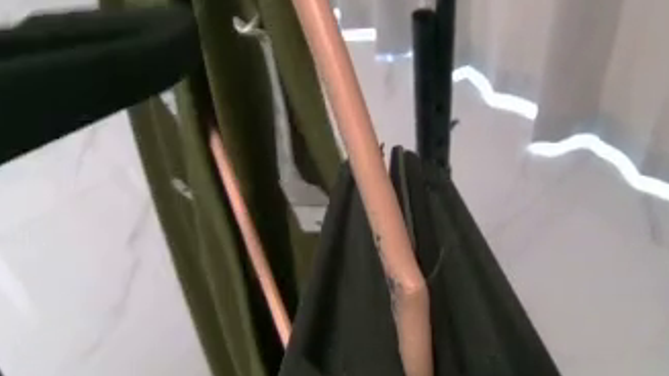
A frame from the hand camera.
Tell me: pixel 80,186 or pixel 645,131, which is nearer the camera?
Answer:
Pixel 645,131, by the look of it.
How far is pixel 569,35 located from pixel 633,156 (metres)?
Answer:
About 0.31 meters apart.
Where along the depth axis is pixel 633,156, counting from the camera (metres)?
Answer:
The camera is 1.46 meters from pixel 633,156.
